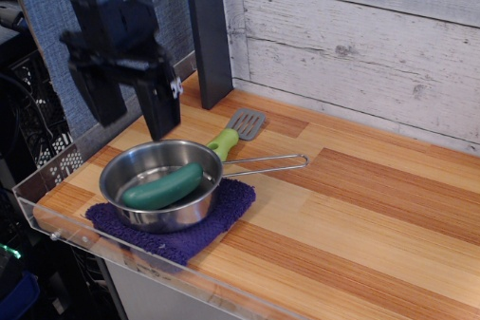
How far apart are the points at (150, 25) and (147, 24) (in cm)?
0.3
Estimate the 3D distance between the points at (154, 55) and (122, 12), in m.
0.035
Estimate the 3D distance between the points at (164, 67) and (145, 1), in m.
0.053
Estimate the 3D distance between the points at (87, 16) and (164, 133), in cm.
9.0
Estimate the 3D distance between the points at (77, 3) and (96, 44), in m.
0.028
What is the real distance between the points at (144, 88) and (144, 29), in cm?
4.7
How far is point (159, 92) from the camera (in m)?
0.396
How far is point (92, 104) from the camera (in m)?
0.434
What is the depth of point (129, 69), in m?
0.410
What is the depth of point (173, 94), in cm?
39.4
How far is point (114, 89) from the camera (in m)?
0.446
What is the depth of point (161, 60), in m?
0.377
